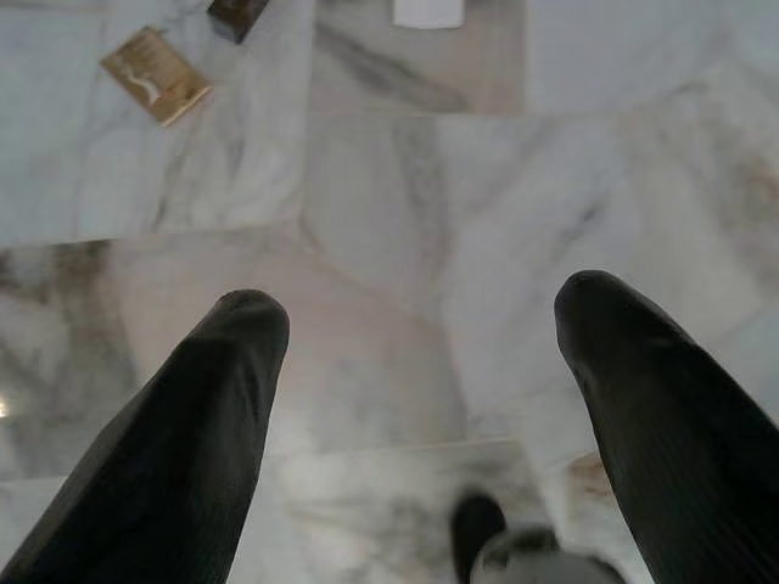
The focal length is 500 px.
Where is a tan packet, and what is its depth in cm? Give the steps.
Position in the image: (156, 74)
Opposite edges: (134, 97), (177, 54)
Apparent size = √((177 - 134)² + (97 - 54)²) = 61 px
Physical size ≈ 8.7 cm
Depth = focal length · physical size / apparent size = 500 · 8.7 / 61 = 71.3 cm
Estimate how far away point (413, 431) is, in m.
0.645
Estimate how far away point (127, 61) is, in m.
0.717
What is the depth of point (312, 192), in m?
0.689
